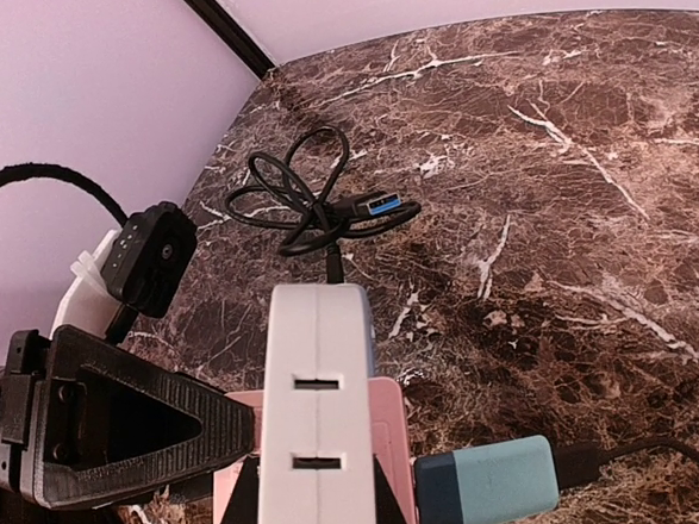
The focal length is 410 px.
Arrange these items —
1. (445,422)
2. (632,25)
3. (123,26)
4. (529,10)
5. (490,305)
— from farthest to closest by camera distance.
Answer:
(123,26) → (529,10) → (632,25) → (490,305) → (445,422)

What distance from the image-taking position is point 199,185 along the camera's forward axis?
1.921 ft

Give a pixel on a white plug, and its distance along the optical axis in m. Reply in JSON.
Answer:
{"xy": [314, 410], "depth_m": 0.067}

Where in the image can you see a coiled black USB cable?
(314,207)

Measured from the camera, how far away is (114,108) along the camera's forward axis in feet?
1.702

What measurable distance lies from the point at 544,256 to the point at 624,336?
0.080 meters

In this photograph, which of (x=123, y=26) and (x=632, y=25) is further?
(x=123, y=26)

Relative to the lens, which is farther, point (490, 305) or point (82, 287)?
point (490, 305)

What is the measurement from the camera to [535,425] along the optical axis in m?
0.215

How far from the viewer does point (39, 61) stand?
1.346 feet

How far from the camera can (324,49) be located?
0.627 metres

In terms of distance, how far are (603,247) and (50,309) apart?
2.128 feet

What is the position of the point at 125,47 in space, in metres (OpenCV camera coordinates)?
(-0.345, -0.339, 0.510)

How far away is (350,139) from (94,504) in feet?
1.353

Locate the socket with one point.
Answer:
(388, 440)

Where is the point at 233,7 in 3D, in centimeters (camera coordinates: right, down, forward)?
(-19.6, -44.6, 59.8)

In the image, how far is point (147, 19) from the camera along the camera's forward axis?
0.528 m

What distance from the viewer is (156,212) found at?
0.582 feet

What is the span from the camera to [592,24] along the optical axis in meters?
0.334

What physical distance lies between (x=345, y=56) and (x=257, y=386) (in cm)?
46.7
